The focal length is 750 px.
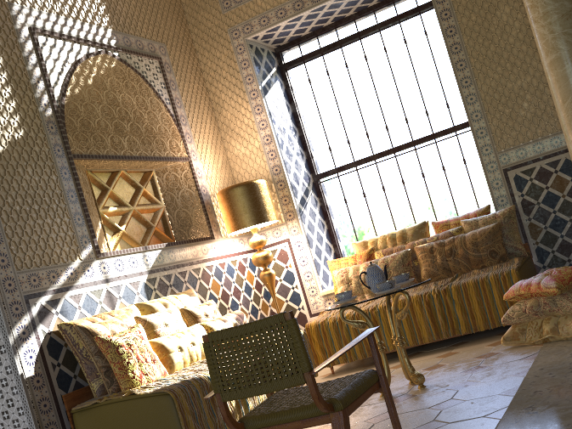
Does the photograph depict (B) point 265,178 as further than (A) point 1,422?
Yes

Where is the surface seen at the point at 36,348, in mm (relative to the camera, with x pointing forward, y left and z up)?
(7268, 2366, -1283)

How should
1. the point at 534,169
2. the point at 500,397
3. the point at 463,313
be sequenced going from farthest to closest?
the point at 534,169
the point at 463,313
the point at 500,397

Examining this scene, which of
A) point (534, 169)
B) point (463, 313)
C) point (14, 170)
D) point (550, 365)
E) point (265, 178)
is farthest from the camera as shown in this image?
point (265, 178)

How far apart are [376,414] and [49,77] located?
519 centimetres

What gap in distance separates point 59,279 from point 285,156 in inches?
179

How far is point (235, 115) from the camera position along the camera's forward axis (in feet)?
37.9

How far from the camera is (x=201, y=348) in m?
8.17

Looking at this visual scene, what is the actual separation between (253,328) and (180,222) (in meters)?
6.26

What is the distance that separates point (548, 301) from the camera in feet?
24.3

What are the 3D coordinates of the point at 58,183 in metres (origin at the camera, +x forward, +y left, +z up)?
(8.23, 2.42, 0.33)

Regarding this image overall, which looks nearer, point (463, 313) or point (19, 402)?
point (19, 402)

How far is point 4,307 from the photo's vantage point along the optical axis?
7.10 metres

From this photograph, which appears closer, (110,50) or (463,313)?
(463,313)

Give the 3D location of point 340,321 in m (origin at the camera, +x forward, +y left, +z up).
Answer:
(9.56, -0.70, -1.37)

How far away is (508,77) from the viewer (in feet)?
32.1

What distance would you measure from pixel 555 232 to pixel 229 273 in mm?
4482

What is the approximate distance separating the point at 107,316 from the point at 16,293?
100 centimetres

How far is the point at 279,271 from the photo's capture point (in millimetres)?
11389

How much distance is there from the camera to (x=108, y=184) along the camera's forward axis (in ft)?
30.9

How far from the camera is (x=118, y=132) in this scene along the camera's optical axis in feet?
30.9

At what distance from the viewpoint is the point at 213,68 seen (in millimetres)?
11686

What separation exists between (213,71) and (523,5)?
464 cm
